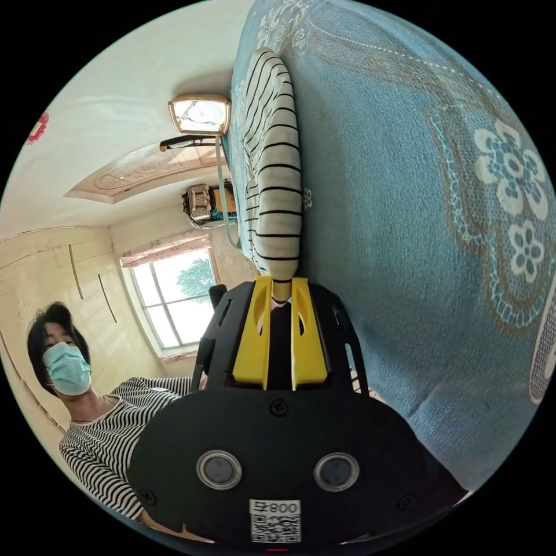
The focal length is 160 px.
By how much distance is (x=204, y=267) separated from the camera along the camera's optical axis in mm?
3639

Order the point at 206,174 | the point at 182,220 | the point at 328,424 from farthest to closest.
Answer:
1. the point at 182,220
2. the point at 206,174
3. the point at 328,424

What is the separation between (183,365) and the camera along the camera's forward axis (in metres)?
3.941

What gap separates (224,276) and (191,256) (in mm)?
922

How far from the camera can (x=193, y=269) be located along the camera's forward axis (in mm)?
3579

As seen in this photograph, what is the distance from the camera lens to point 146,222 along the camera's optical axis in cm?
278.5

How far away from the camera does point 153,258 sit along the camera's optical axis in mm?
3083

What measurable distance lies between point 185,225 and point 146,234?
3.229ft

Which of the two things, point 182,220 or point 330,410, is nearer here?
point 330,410

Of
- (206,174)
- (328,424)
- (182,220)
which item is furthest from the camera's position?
(182,220)

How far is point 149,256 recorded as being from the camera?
3.071 metres

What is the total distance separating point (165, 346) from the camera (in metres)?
4.093

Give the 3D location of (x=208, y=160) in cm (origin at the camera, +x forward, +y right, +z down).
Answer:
(167.1, -90.5, -161.9)

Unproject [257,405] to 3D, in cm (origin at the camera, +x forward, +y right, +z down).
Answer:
(4.5, -0.6, 4.0)

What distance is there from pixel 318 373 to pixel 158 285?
4561 millimetres

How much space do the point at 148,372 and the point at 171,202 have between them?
13.793ft

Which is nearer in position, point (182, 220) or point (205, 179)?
point (205, 179)

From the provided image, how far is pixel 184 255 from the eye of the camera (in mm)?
3417

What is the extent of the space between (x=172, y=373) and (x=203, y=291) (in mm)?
2890

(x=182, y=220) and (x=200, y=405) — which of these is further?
(x=182, y=220)

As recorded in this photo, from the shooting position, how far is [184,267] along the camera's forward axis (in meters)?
3.519

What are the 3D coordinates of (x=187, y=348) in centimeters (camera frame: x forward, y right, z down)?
(407.8, -257.6, 189.7)

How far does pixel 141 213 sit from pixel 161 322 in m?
2.911
